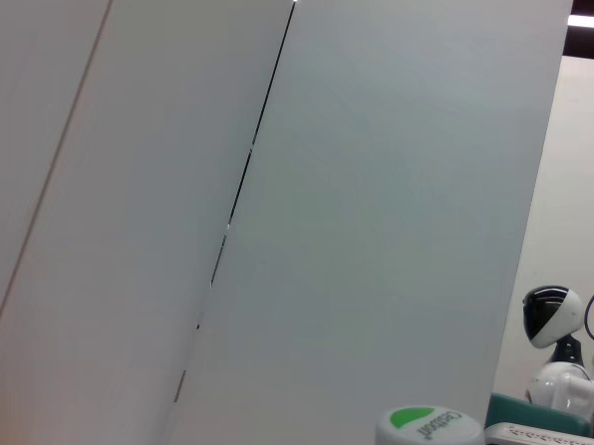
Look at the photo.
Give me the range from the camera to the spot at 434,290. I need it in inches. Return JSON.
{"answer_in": 31.9}

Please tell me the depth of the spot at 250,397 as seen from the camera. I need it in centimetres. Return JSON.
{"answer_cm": 83.0}

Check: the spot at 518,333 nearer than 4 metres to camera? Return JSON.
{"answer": true}

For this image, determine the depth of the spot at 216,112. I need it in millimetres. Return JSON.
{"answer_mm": 760}

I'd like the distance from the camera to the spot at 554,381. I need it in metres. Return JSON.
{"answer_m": 1.845}

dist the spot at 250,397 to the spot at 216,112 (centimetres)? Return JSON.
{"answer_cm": 38.5}

